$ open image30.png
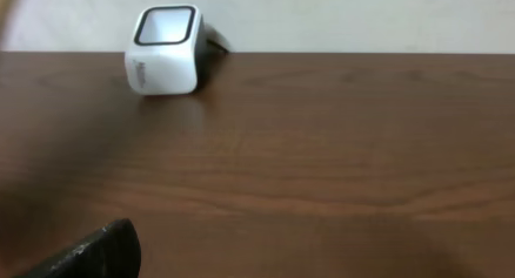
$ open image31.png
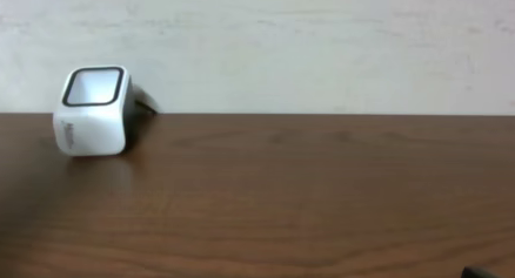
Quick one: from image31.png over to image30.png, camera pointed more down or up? down
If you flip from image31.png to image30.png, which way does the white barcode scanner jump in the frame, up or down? up
